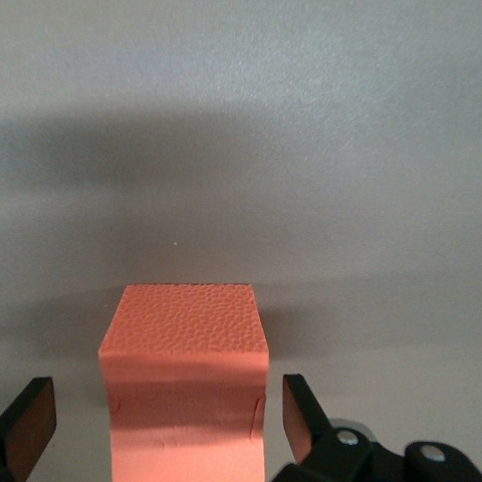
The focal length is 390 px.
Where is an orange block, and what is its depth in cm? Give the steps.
Location: (185, 350)
Opposite edges: (105, 383), (265, 383)
Size in pixels = 265 − 105 = 160 px
Actual size ≈ 5.4 cm
Distance from the camera = focal length × actual size ÷ size in pixels = 390 × 5.4 ÷ 160 = 13.2 cm
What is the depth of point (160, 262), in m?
0.17
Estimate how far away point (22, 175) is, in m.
0.16
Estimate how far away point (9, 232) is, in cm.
16.9
